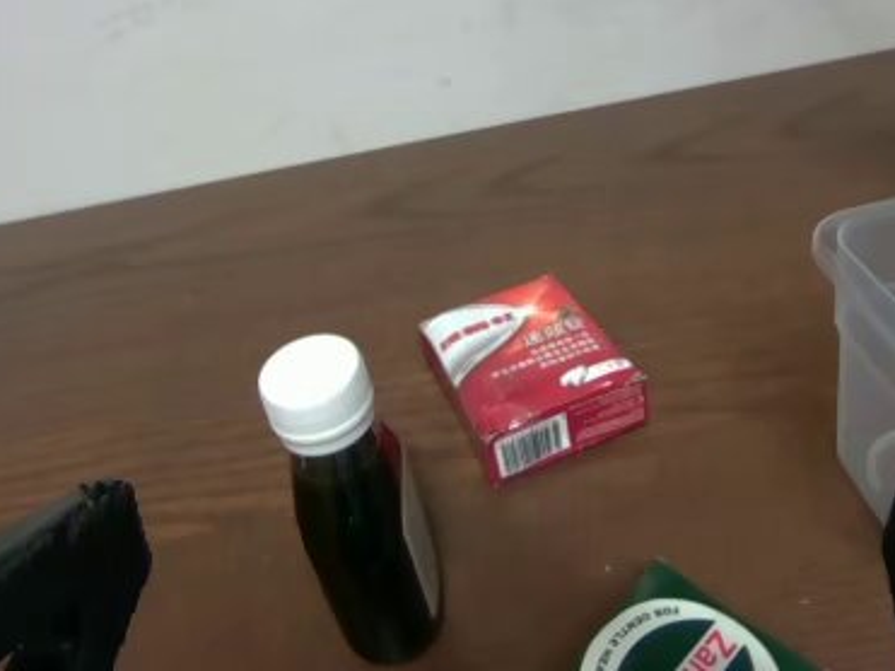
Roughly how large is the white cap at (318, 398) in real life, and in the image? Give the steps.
Actual size ≈ 3.4 cm
Edges: (299, 339), (335, 449)
Apparent size = √((335 − 299)² + (449 − 339)²) = 116 px
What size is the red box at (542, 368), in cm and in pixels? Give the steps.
Actual size ≈ 6.8 cm
Edges: (457, 405), (608, 340)
Apparent size = √((608 − 457)² + (405 − 340)²) = 164 px
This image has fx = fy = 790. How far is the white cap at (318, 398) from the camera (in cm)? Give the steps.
Depth = focal length × actual size ÷ apparent size = 790 × 3.4 ÷ 116 = 23.2 cm
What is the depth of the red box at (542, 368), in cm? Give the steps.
Depth = focal length × actual size ÷ apparent size = 790 × 6.8 ÷ 164 = 32.8 cm
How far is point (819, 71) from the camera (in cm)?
61.6
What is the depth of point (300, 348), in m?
0.230
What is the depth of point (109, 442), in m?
0.373
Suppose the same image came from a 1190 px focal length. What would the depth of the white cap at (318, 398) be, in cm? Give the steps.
Depth = focal length × actual size ÷ apparent size = 1190 × 3.4 ÷ 116 = 34.9 cm
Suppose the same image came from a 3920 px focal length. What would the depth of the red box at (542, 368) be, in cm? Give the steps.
Depth = focal length × actual size ÷ apparent size = 3920 × 6.8 ÷ 164 = 162.5 cm
